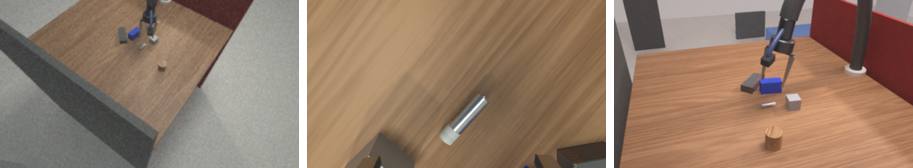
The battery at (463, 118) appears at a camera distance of 0.200 metres.
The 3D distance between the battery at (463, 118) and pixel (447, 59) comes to 0.052 metres.
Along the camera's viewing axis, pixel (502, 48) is 0.206 metres out.
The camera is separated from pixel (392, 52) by 0.195 metres.
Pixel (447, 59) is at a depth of 0.202 metres.
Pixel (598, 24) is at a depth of 0.213 metres.
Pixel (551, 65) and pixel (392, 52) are 0.139 metres apart.
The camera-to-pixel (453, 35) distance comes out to 0.199 metres.
